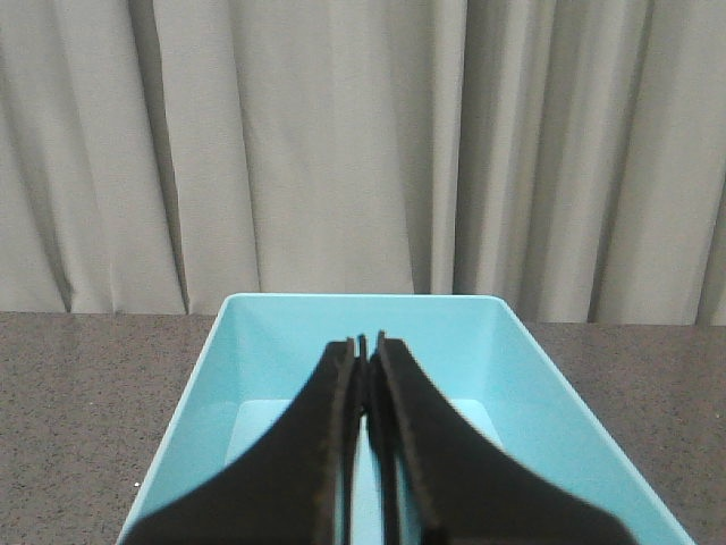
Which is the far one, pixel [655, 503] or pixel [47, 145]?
Pixel [47, 145]
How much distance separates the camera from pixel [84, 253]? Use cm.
Approximately 64.6cm
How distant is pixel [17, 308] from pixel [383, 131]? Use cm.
Approximately 47.9cm
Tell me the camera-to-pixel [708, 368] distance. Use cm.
Approximately 59.1cm
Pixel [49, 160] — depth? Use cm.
Approximately 60.9cm
